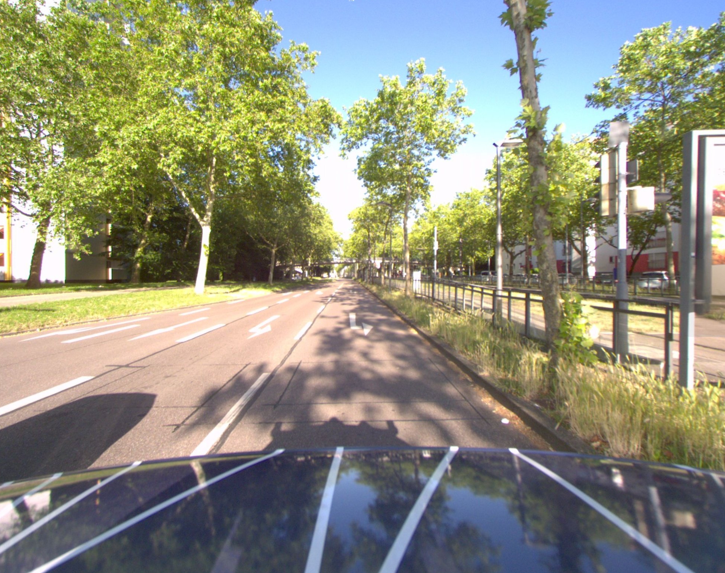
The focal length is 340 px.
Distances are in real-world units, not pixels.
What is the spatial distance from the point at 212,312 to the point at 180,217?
22643 mm

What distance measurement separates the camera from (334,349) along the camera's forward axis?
764 cm

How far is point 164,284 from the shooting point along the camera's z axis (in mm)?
30902

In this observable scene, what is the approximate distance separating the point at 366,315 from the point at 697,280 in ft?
34.7

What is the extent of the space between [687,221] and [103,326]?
1510 cm

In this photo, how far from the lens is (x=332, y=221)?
213 ft

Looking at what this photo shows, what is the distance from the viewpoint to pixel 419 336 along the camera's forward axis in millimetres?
8400

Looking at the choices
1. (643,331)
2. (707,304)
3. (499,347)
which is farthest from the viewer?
(499,347)

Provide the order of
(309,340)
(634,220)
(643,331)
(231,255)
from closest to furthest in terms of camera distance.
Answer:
(643,331), (634,220), (309,340), (231,255)

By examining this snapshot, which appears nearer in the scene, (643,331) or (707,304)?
(707,304)

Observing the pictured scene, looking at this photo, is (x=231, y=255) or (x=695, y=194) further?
(x=231, y=255)

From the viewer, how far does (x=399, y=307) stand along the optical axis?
14.1m

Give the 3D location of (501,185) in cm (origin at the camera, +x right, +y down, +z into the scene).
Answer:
(314, -235, 800)

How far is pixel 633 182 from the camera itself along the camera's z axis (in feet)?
18.8

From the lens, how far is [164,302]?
17635 millimetres

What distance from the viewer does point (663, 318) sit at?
3802 millimetres

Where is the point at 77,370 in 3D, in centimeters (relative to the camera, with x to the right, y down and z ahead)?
(-554, 163, 617)

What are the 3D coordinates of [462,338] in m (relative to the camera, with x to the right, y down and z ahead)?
(1.96, 1.04, 7.01)

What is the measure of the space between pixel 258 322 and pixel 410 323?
5.70m

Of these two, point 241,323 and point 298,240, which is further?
point 298,240

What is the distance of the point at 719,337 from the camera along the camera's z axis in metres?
3.46

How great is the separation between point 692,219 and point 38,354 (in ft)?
38.5

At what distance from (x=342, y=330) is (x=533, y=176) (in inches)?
272
